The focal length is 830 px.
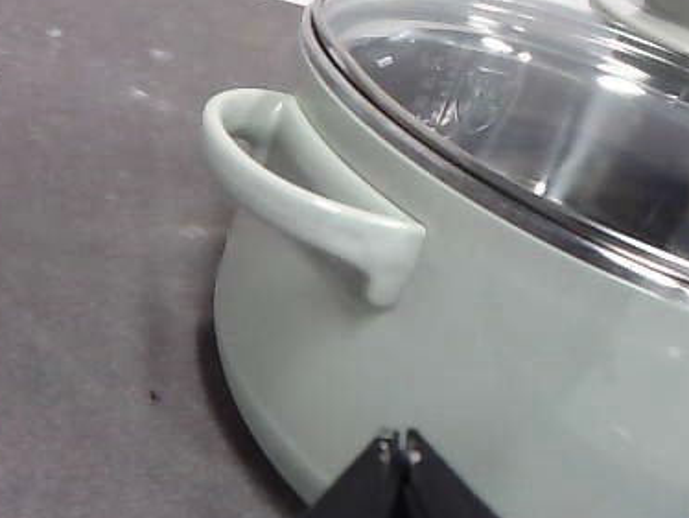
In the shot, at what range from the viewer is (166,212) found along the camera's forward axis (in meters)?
0.408

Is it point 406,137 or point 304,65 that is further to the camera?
point 304,65

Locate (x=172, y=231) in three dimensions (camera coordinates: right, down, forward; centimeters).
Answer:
(-8.0, -1.3, 39.6)

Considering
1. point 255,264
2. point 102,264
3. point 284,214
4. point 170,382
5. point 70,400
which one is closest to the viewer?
point 284,214

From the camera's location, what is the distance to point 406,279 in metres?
0.207

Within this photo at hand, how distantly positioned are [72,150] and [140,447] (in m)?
0.200

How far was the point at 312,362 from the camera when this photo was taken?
0.240 metres

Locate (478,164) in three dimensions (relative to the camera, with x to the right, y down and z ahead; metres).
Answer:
(0.032, -0.022, 0.197)

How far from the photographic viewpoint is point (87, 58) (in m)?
0.530

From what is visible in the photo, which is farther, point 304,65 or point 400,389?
point 304,65

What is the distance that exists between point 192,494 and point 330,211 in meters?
0.125

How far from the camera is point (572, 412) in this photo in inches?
7.84

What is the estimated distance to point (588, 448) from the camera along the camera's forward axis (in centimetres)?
20.1

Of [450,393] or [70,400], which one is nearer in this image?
[450,393]

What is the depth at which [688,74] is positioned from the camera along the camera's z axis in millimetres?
263

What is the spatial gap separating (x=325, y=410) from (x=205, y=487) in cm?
6.4

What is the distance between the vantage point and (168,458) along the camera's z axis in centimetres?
28.4

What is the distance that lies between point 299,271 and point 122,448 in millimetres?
97

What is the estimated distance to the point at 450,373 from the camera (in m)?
0.210

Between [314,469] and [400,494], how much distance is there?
14.6 centimetres

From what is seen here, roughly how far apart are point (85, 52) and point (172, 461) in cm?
33.4

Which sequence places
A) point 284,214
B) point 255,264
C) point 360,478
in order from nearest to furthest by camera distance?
1. point 360,478
2. point 284,214
3. point 255,264

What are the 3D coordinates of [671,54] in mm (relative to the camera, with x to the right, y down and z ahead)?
(101, -63, 257)
